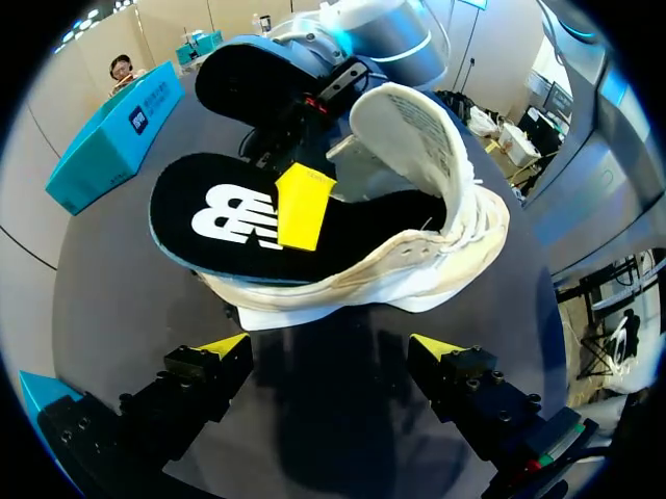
Question: Distance of the shoe at 416,260 from the lens? Answer in a sentence.
Answer: It's about 109 millimetres away.

Question: Distance of the surface at 175,342 from the lens? Answer in a sentence.
Answer: It's about 172 millimetres away.

Question: Distance of the insole at 238,224 from the lens? Answer in a sentence.
Answer: It's about 90 millimetres away.

